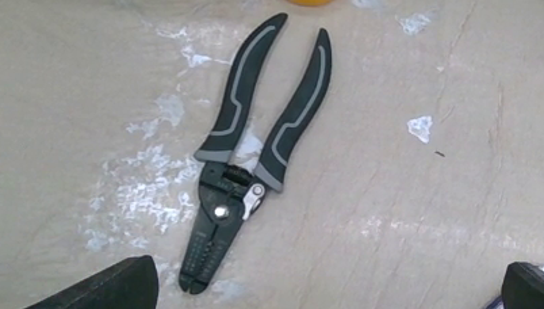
- The spot at (477, 91) is how far from the camera? (in cm) Just the number.
= 37.1
- Depth reading at the spot at (183, 111)? (in cm) Just the number.
= 36.8
- Would you say the spot at (4, 125) lies more than 21 cm from where the camera is? Reply YES or NO.
= YES
